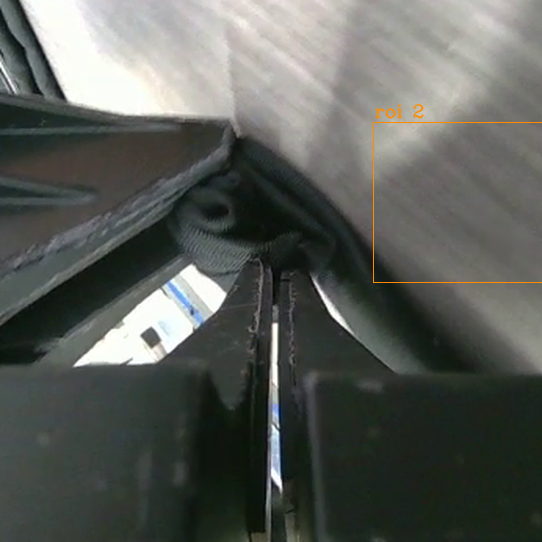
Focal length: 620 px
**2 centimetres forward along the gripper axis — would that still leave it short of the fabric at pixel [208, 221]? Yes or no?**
No

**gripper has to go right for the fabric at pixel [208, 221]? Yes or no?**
No

